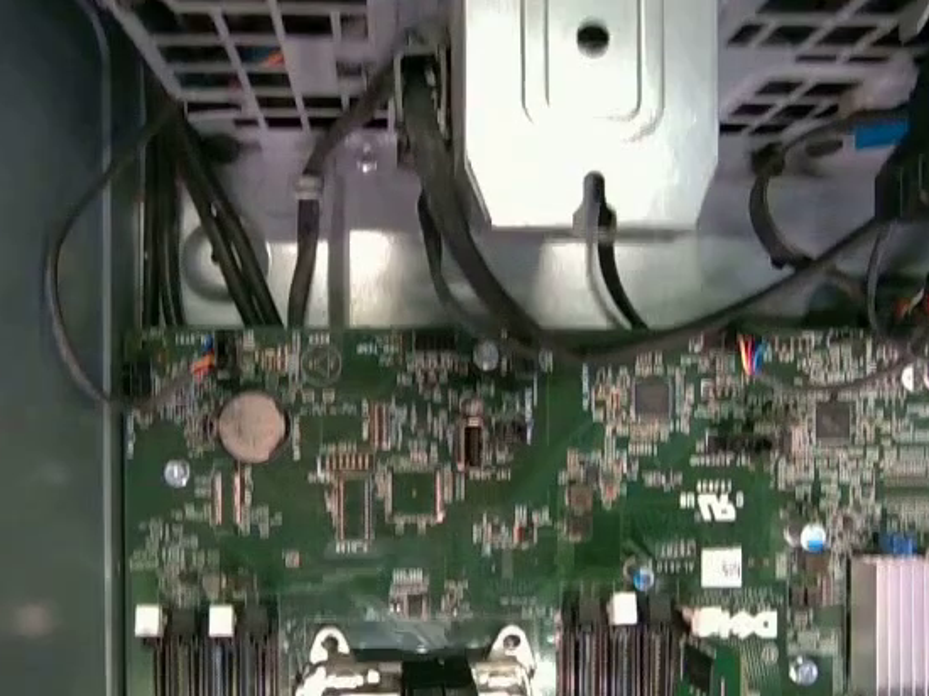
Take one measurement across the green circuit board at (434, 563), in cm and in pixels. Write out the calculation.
True size ≈ 22.5 cm
Edges: (126, 563), (848, 564)
Size in the image = √((848 − 126)² + (564 − 563)²) = 722 px
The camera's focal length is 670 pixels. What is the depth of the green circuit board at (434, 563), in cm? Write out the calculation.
Distance = focal length × true size / size in the image = 670 × 22.5 / 722 = 20.9 cm
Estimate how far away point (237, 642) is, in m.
0.201
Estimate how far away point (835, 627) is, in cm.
21.0
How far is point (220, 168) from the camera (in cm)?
22.1
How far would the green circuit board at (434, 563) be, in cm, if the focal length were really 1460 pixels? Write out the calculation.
Distance = focal length × true size / size in the image = 1460 × 22.5 / 722 = 45.5 cm
